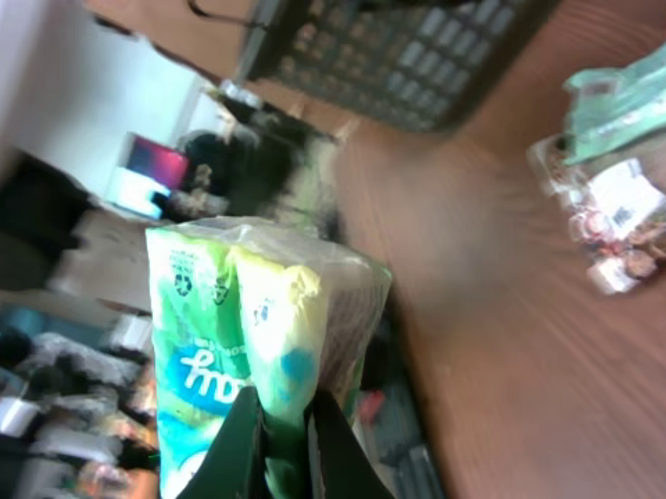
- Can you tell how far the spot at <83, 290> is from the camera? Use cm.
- 35.4 cm
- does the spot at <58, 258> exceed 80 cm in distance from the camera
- no
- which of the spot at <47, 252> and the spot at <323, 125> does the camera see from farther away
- the spot at <323, 125>
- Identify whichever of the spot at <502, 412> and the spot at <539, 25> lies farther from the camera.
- the spot at <539, 25>
